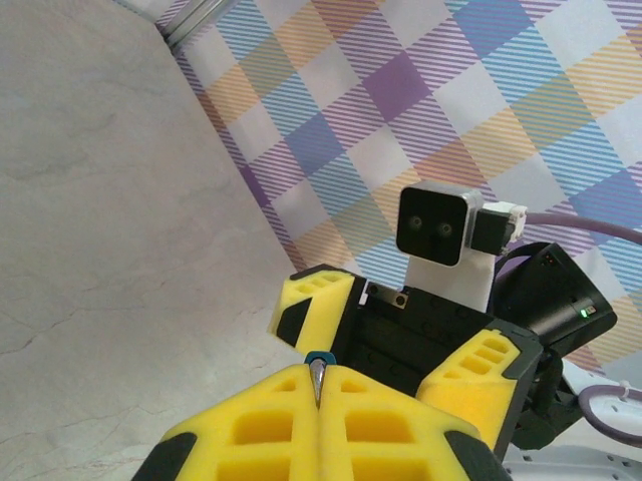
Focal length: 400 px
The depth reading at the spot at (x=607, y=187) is 23.7 in.
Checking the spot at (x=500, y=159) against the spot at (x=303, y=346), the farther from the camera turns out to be the spot at (x=500, y=159).
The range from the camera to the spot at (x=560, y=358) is 11.0 in.
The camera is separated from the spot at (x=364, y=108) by 27.5 in.
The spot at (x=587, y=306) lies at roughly 9.6 in from the camera.
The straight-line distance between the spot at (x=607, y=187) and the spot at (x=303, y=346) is 24.4 in.
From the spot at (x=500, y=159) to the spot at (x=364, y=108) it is 9.6 in.
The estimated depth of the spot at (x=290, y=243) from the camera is 30.2 in.
